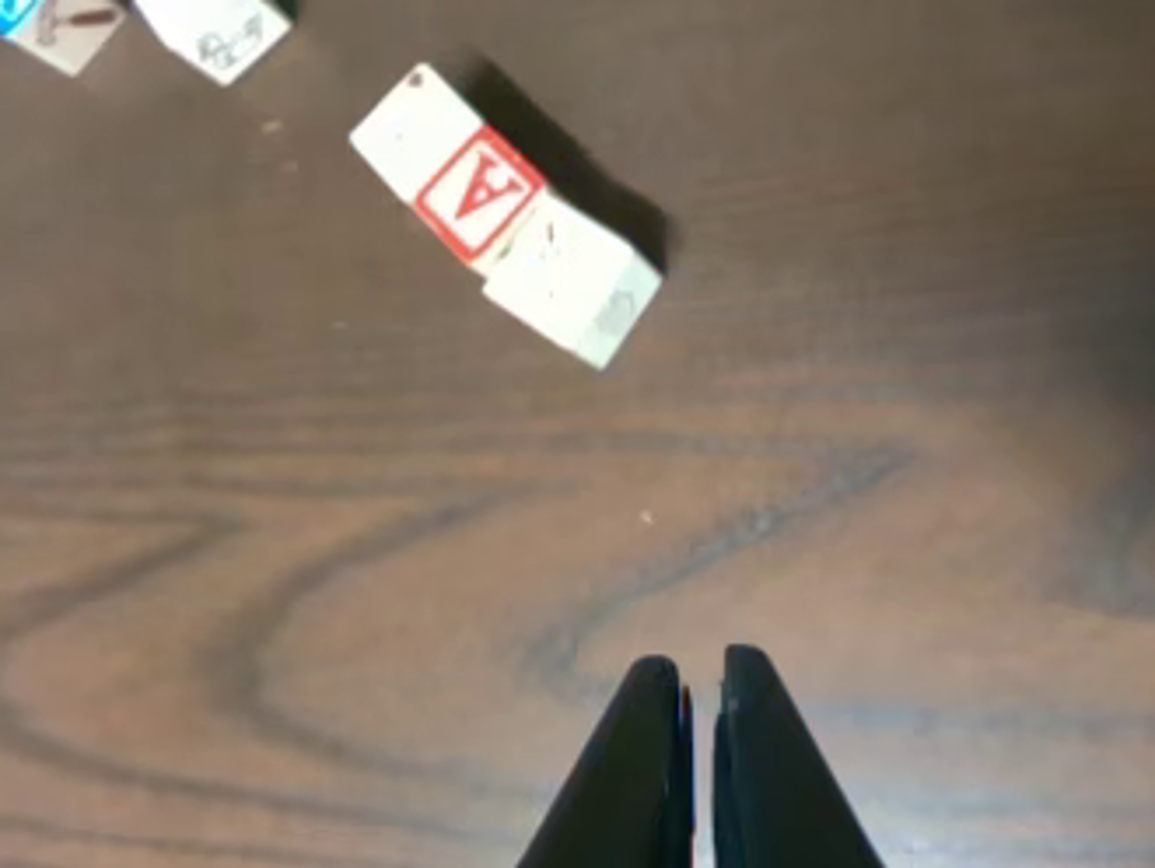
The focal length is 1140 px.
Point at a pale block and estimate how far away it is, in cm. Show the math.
Pixel: (575, 281)
Edge pixels: (511, 239), (636, 323)
Span in pixels = sqrt((636 - 511)^2 + (323 - 239)^2) = 151 px
Actual span ≈ 4.0 cm
Distance = focal length * actual span / span in pixels = 1140 * 4.0 / 151 = 30.2 cm
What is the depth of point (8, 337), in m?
0.374
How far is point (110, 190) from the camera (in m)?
0.378
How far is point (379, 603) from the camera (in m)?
0.314
